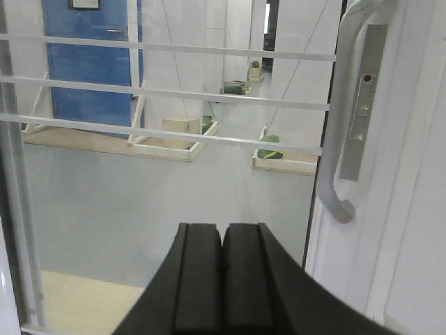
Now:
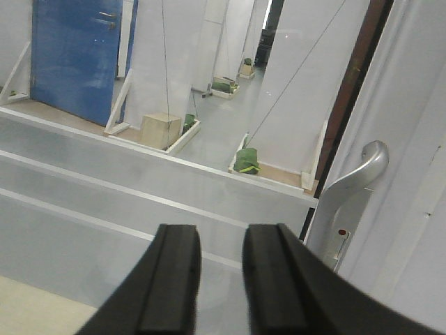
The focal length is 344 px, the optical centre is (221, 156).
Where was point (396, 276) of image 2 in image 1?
[429, 116]
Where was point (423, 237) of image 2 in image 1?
out of view
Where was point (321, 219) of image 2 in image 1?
[344, 53]
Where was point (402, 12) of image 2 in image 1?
out of view
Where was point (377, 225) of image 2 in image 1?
[400, 63]
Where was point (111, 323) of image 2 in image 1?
on the gripper
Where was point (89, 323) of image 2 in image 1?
on the gripper
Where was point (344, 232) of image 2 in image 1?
[370, 78]
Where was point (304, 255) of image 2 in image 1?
on the gripper
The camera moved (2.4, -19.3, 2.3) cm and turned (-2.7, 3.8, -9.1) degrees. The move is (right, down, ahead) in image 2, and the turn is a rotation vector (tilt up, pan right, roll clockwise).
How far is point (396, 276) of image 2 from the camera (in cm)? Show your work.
Match in image 1: (429, 116)
Lens distortion: small
Corrected for the turn = (429, 116) rotated by (2.7, -3.8, 9.1) degrees = (405, 132)
Parallax in y = 132 - 276 = -144 px
Pixels from centre = 132 - 156 = -24 px
Depth = (focal length * move down - pixels from centre * move ahead) / parallax = (344 * (-19.3) - (-24) * 2.3) / (-144) = (-6639.2 - (-55.2)) / (-144) = -6584 / (-144) = 45.7 cm
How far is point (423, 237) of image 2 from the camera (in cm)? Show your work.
Match in image 1: out of view, so can't triangulate
Estimated depth ≈ 43.6 cm
